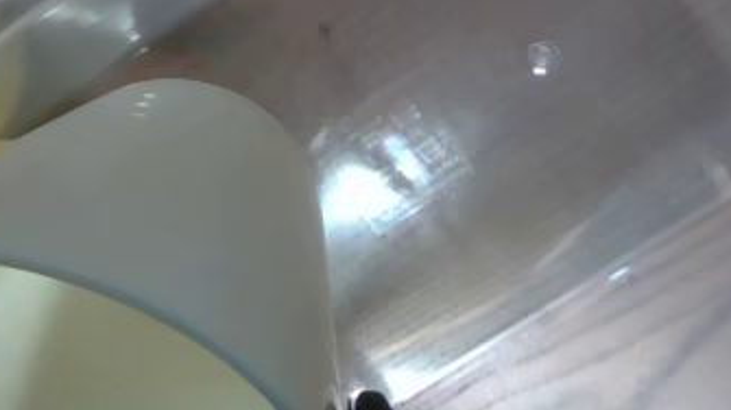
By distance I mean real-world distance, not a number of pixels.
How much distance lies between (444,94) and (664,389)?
0.456ft

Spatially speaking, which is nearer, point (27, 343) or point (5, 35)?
point (27, 343)

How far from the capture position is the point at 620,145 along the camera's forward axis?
0.815 ft

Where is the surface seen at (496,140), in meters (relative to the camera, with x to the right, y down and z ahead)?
(0.044, -0.022, 0.246)

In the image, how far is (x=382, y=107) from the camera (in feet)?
0.791

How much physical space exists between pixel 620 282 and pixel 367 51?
0.123 metres

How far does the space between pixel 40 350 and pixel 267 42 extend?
0.435 feet

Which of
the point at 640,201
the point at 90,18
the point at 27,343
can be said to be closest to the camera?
the point at 27,343

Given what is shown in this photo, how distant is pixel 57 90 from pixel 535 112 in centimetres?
16.3

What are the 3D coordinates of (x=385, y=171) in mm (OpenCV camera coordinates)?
(6, -12, 246)

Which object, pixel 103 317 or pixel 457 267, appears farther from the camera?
pixel 457 267

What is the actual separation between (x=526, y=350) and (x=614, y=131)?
0.085 metres

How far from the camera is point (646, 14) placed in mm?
239

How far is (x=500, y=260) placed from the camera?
0.840 feet

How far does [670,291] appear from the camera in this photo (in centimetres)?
26.3

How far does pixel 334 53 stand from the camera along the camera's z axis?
23.6cm

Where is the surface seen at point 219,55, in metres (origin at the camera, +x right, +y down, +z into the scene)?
(-0.049, -0.050, 0.234)

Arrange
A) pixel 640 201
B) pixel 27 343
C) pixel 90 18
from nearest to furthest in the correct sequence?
pixel 27 343
pixel 90 18
pixel 640 201

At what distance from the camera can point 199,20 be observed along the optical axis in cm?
23.2

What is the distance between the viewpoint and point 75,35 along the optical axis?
23.1cm

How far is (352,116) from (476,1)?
56 mm

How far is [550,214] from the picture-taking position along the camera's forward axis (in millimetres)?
253
